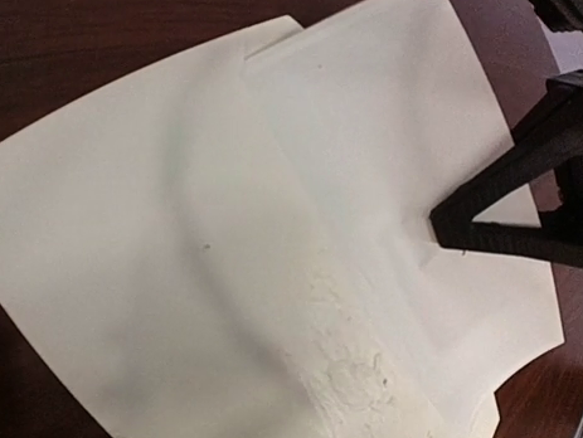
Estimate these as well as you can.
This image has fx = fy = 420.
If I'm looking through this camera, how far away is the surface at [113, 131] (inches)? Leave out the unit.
4
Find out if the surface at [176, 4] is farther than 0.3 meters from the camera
No.
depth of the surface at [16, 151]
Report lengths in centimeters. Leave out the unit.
9
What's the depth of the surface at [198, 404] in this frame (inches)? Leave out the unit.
4
